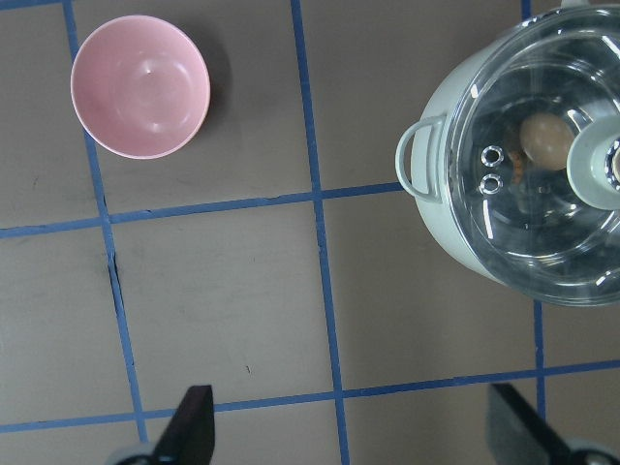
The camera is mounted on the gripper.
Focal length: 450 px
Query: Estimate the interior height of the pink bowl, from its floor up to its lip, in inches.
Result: Around 1.9 in
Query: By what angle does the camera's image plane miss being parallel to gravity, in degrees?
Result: Around 82 degrees
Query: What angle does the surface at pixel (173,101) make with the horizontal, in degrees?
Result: Around 2 degrees
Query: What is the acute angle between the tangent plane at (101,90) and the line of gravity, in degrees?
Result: Around 29 degrees
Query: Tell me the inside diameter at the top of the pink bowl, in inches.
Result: Around 4.9 in
